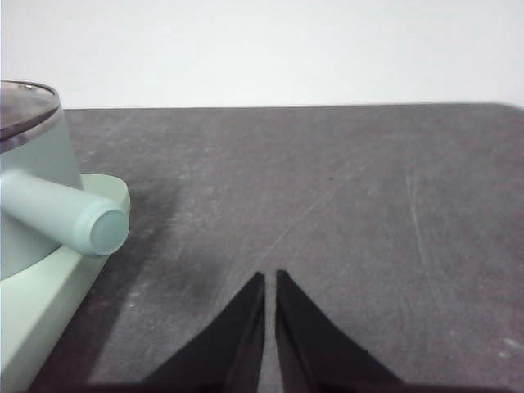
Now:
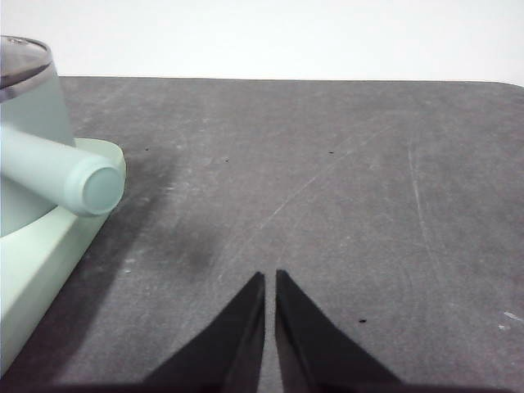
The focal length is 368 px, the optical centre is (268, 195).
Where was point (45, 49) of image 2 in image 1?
[53, 93]
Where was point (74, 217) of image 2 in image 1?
[80, 256]
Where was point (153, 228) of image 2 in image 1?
[157, 260]
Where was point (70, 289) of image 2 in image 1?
[77, 324]
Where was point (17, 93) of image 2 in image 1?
[29, 139]
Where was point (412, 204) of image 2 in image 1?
[411, 229]
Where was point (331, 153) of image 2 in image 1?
[330, 179]
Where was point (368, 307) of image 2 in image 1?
[369, 337]
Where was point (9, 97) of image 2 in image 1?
[21, 143]
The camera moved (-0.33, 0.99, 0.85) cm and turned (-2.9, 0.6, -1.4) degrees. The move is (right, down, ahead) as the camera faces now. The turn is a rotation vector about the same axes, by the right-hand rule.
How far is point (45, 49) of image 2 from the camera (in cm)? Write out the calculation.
In image 1: (53, 93)
Lens distortion: small
Corrected for the turn = (53, 93) rotated by (2.9, -0.6, 1.4) degrees = (47, 67)
Parallax in y = 67 - 49 = 18 px
Pixels from centre = 67 - 195 = -128 px
Depth = (focal length · move down - pixels from centre · move ahead) / parallax = (368 · 0.99 - (-128) · 0.85) / 18 = (364.32 - (-108.8)) / 18 = 473.12 / 18 = 26.3 cm
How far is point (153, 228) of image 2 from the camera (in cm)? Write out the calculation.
In image 1: (157, 260)
Lens distortion: small
Corrected for the turn = (157, 260) rotated by (2.9, -0.6, 1.4) degrees = (152, 238)
Parallax in y = 238 - 228 = 10 px
Pixels from centre = 238 - 195 = 43 px
Depth = (focal length · move down - pixels from centre · move ahead) / parallax = (368 · 0.99 - 43 · 0.85) / 10 = (364.32 - 36.55) / 10 = 327.77 / 10 = 32.8 cm
